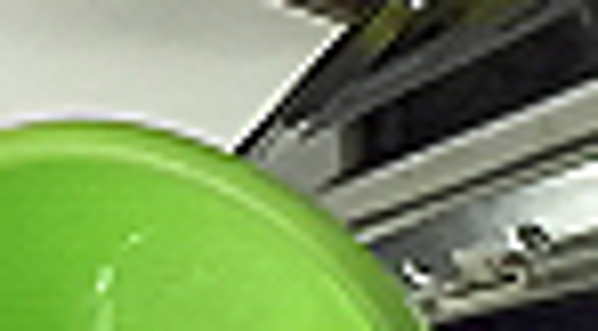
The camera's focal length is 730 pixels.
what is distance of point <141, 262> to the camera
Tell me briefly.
I'd estimate 0.197 meters.
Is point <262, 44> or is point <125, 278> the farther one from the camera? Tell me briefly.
Point <262, 44>, I'd say.
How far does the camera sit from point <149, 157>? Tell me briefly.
Roughly 0.158 meters from the viewpoint.
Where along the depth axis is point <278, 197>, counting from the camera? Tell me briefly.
The depth is 0.151 meters.
